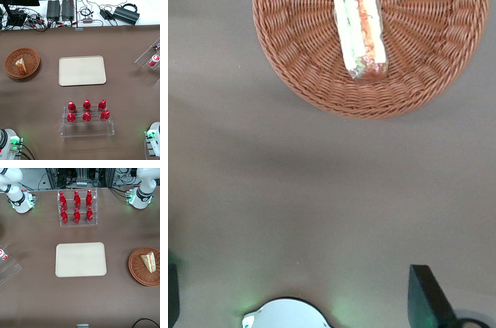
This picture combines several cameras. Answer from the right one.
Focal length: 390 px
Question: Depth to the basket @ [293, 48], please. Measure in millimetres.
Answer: 542 millimetres.

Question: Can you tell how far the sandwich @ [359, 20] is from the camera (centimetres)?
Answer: 44.4 centimetres.

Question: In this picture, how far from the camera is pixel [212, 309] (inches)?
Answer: 30.6 inches.

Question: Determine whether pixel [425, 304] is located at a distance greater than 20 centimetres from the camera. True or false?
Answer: False.

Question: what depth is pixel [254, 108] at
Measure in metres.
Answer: 0.607 metres.

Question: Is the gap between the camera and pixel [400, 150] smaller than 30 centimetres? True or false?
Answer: False.

